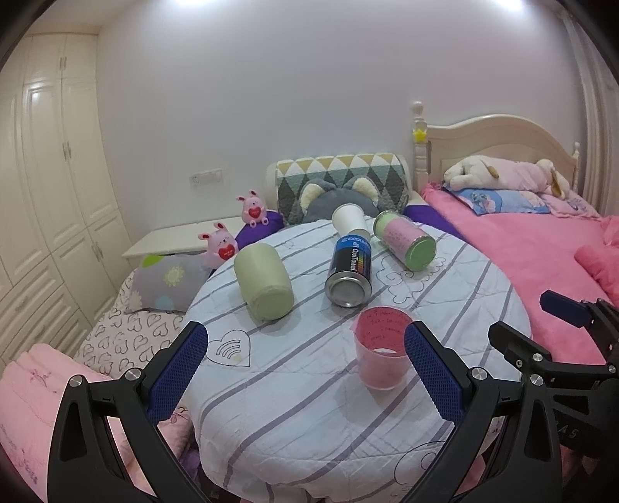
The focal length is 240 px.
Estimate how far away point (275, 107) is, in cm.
111.6
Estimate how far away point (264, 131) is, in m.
1.194
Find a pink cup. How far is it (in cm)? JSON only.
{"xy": [379, 329], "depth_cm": 23.1}
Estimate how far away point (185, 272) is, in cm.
103.7
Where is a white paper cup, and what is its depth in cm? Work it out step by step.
Position in the image: (349, 219)
Endpoints: (335, 228), (365, 219)
Size in the image = √((365 - 335)² + (228 - 219)²) = 31 px
Actual size ≈ 6.2 cm
Distance from the camera = focal length × actual size / size in the image = 240 × 6.2 / 31 = 48.0 cm
